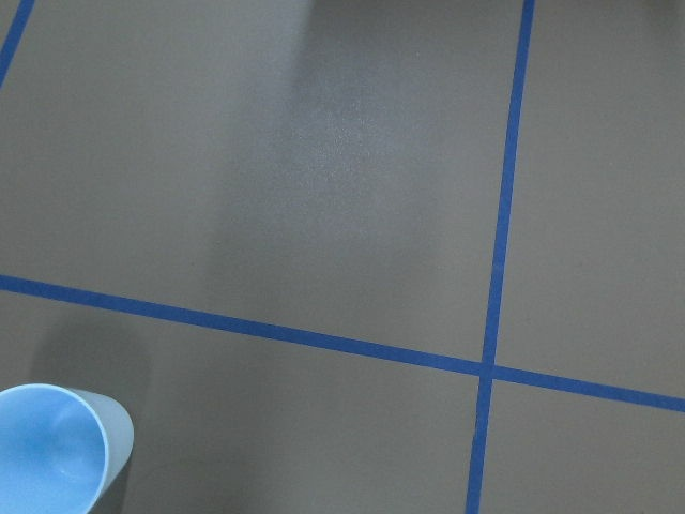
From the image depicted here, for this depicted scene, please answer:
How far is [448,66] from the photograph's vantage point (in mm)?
413

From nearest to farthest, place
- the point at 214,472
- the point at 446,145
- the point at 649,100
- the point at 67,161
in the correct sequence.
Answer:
the point at 214,472, the point at 67,161, the point at 446,145, the point at 649,100

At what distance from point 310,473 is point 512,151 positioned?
0.958 ft

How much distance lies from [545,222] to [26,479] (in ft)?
1.310

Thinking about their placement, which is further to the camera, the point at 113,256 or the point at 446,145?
the point at 446,145

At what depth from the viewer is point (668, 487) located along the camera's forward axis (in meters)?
0.366

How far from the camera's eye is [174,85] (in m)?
0.380

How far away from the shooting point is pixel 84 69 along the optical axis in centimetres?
37.3

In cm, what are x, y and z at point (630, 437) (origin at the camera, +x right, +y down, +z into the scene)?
(21.7, 13.7, 37.0)

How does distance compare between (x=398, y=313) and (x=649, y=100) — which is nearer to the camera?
(x=398, y=313)

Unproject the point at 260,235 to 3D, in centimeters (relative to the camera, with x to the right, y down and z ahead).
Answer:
(-6.1, -1.5, 36.5)

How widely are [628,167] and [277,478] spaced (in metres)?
0.372

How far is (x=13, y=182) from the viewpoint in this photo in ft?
1.148

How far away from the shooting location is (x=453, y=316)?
37.1 cm

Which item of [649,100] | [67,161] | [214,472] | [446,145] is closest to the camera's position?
[214,472]

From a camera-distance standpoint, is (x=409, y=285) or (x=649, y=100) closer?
(x=409, y=285)

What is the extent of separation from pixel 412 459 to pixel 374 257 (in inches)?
5.78

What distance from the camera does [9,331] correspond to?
33.0cm

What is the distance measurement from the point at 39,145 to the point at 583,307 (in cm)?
42.8

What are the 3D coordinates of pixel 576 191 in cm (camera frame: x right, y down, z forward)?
(19.2, -5.3, 40.5)

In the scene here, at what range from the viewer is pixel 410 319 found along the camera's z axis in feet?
1.203

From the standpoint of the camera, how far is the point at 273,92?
0.389 metres

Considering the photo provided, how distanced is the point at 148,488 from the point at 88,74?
0.989 feet
